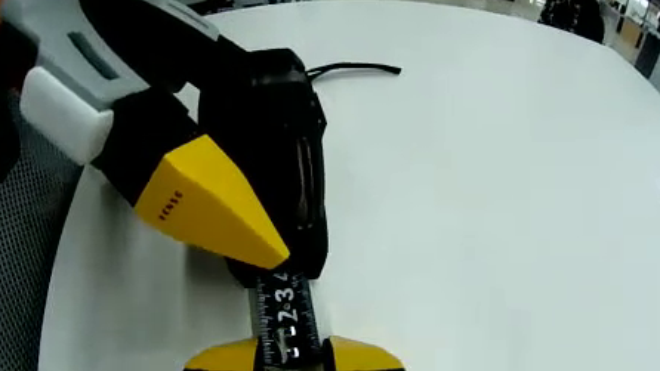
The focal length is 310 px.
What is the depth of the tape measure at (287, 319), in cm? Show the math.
Physical size ≈ 2.2 cm
Endpoints: (258, 325), (314, 315)
Apparent size = √((314 - 258)² + (325 - 315)²) = 57 px
Depth = focal length × physical size / apparent size = 310 × 2.2 / 57 = 12.0 cm
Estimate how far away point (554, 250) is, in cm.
14.1
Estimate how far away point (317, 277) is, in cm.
13.6
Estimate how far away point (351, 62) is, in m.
0.262
